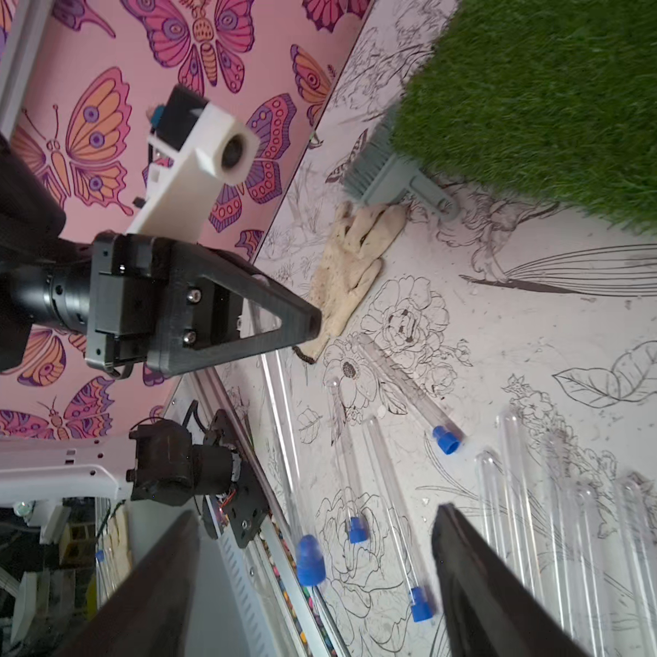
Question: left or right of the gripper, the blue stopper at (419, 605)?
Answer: Right, I think.

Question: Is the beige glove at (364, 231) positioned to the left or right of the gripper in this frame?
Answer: Right, that's it.

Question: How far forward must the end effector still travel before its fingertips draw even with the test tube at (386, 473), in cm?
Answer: Still 19.8 centimeters.

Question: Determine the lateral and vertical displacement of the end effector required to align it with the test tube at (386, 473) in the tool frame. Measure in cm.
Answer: Go 6.5 centimeters to the right and 19.5 centimeters down.

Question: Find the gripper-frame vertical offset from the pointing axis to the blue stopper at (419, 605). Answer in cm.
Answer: The gripper should go 23.2 centimeters down.

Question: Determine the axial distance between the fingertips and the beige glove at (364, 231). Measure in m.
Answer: Close to 0.381 meters.

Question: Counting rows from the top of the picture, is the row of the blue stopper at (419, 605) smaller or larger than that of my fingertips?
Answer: The row number is larger for the blue stopper at (419, 605).

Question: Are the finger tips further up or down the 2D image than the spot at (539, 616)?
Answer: The finger tips are further up in the 2D image.

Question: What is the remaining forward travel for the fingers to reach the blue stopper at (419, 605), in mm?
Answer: That'd be 107 millimeters.

